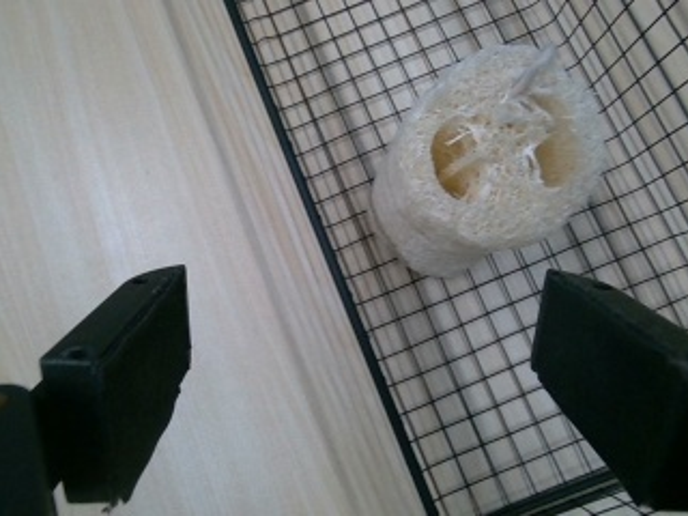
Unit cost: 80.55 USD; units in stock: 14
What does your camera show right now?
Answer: A pale, fibrous loofah sits in a black wire basket on a light wood-grain surface, with dark gripper fingers at the left and right edges.
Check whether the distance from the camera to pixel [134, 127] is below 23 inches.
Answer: yes
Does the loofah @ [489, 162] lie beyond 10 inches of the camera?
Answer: no
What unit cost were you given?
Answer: 80.55 USD
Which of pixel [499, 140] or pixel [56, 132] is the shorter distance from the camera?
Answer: pixel [499, 140]
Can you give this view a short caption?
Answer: Loofah in a black wire basket
